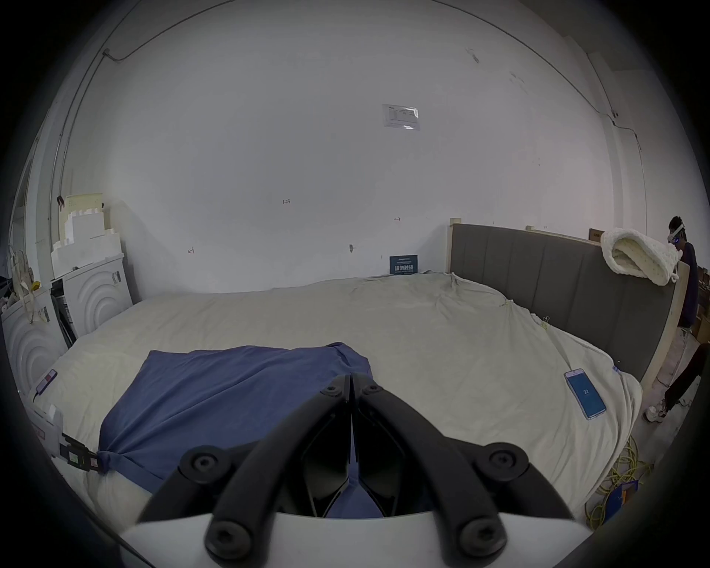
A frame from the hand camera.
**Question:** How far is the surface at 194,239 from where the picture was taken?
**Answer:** 100 centimetres

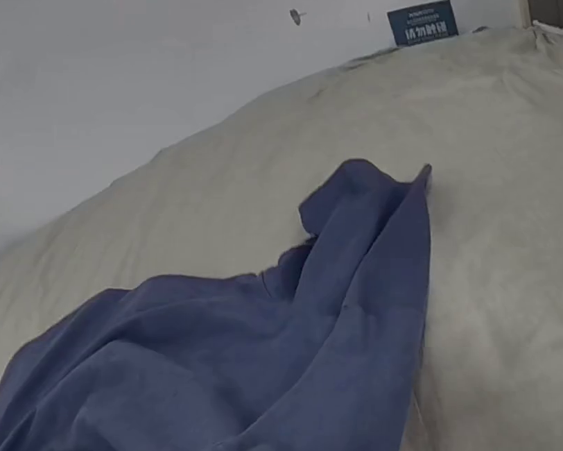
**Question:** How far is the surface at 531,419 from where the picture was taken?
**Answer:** 17 centimetres

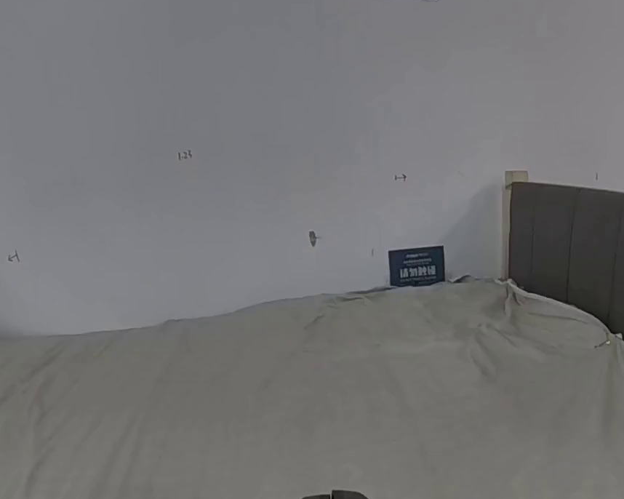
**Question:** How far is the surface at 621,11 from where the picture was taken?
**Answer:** 112 centimetres

